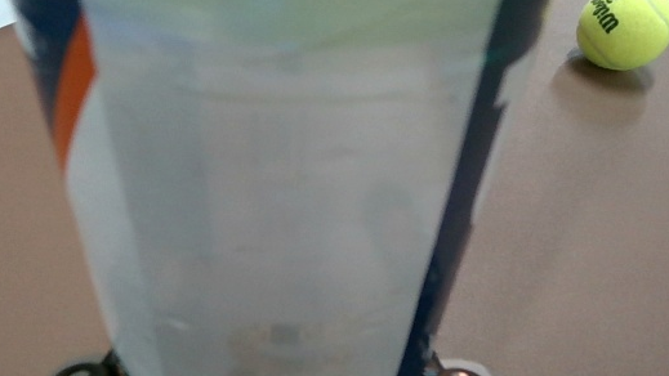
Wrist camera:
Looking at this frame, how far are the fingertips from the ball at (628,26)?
about 14.4 inches
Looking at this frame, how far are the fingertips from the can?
about 5.1 inches
